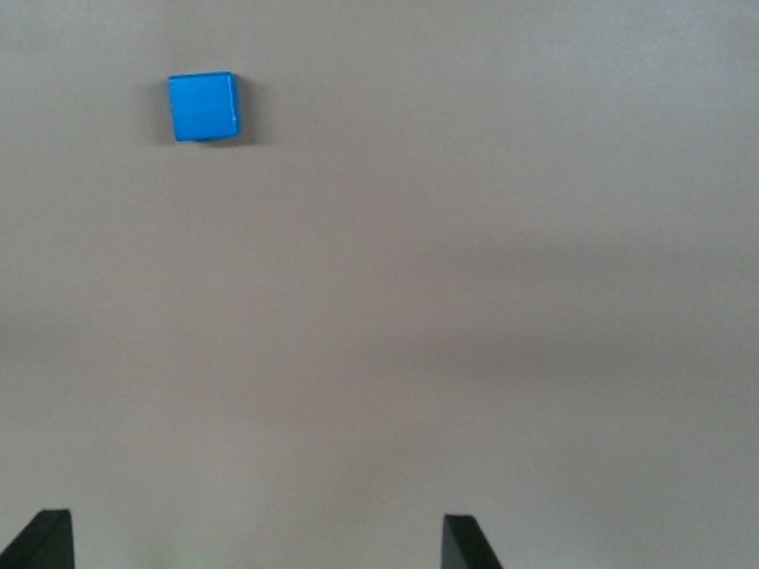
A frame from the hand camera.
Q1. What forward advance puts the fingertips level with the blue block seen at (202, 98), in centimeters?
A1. It's 35.2 centimeters.

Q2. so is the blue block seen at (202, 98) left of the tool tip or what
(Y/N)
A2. Y.

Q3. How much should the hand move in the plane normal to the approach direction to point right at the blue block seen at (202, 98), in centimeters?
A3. Go 6.7 centimeters to the left and 17.9 centimeters up.

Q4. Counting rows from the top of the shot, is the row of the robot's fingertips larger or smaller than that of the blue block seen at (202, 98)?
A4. The row number is larger for the robot's fingertips.

